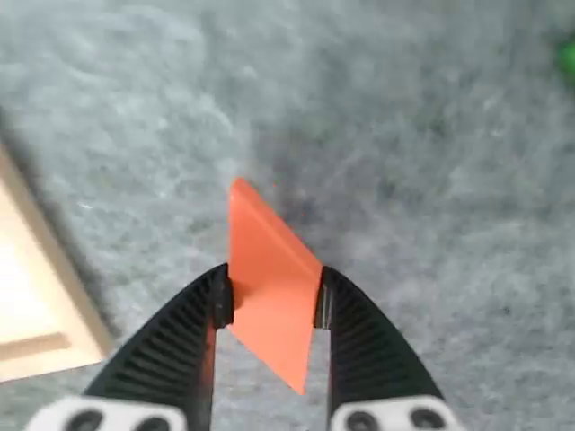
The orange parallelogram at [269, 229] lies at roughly 10.7 centimetres from the camera.
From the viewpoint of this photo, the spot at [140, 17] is 11.4 centimetres away.
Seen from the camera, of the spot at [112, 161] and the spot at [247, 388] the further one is the spot at [247, 388].
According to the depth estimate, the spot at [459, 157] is 12.7 centimetres from the camera.
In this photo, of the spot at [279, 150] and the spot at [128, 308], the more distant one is the spot at [128, 308].
